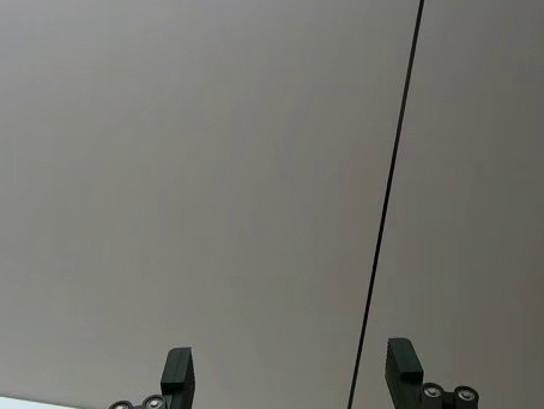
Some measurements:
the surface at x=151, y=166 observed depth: 465 millimeters
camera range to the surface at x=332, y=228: 463 millimeters
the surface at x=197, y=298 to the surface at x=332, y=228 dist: 156 millimeters
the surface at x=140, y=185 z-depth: 468 millimeters
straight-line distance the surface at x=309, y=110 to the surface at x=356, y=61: 61 millimeters
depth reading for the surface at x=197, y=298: 485 millimeters
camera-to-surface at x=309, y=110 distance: 445 millimeters
